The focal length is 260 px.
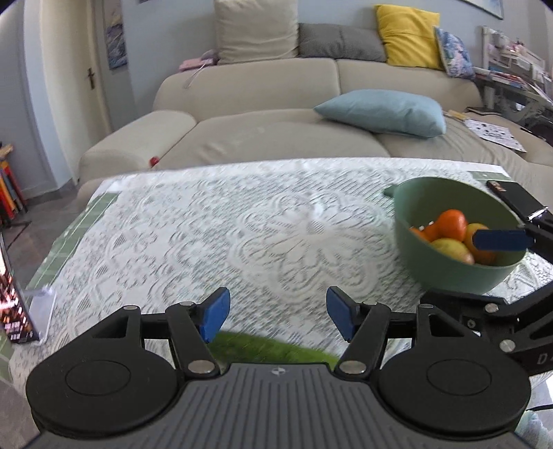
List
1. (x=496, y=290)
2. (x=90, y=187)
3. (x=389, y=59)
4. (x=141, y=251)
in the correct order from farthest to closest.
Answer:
(x=389, y=59)
(x=90, y=187)
(x=141, y=251)
(x=496, y=290)

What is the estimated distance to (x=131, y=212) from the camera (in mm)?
471

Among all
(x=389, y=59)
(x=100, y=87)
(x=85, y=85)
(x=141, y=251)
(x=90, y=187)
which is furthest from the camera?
(x=100, y=87)

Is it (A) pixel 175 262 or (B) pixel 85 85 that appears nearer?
(A) pixel 175 262

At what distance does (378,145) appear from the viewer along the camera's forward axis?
72.3 centimetres

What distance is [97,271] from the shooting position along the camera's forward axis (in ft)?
1.097

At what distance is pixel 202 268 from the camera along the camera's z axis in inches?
13.20

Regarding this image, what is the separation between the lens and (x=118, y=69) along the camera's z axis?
6.283 ft

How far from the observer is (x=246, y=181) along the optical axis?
1.751 ft

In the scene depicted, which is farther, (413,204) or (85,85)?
(85,85)

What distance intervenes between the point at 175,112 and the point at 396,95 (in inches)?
39.51

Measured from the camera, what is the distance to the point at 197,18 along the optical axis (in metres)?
1.048

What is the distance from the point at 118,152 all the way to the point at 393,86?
1.318 metres

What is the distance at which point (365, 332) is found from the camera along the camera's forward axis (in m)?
0.081

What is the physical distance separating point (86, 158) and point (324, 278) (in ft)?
2.869

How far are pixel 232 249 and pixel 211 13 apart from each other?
4.792 ft

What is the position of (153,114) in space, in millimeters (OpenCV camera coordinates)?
(-596, -558, 1044)

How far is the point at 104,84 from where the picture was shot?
2.011m

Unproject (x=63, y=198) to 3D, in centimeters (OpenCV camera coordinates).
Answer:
(-184.7, -27.6, 163.4)

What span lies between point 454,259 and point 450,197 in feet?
0.595

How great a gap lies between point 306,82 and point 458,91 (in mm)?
943

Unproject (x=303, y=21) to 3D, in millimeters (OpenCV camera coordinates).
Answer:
(144, -1168, 1087)

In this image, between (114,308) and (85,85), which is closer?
(114,308)
